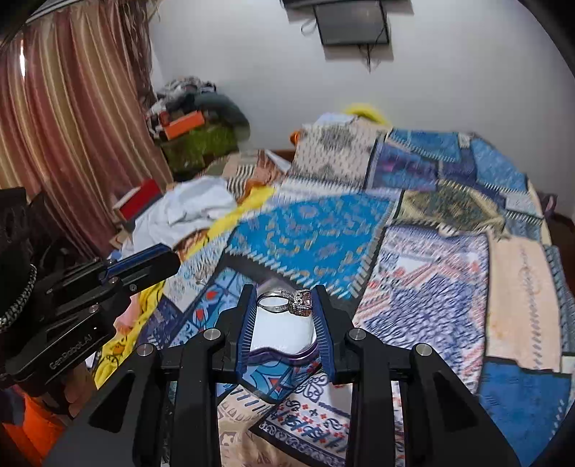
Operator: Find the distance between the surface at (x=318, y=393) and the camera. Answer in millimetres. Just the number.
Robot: 150
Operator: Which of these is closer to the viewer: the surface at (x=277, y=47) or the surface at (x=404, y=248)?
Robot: surface at (x=404, y=248)
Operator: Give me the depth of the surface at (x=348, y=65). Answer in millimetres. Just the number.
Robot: 1028
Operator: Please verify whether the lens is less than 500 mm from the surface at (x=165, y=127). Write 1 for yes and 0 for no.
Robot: 0
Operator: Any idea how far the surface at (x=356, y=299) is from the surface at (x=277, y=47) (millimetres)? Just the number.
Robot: 1551
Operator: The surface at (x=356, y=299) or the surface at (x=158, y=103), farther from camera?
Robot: surface at (x=158, y=103)
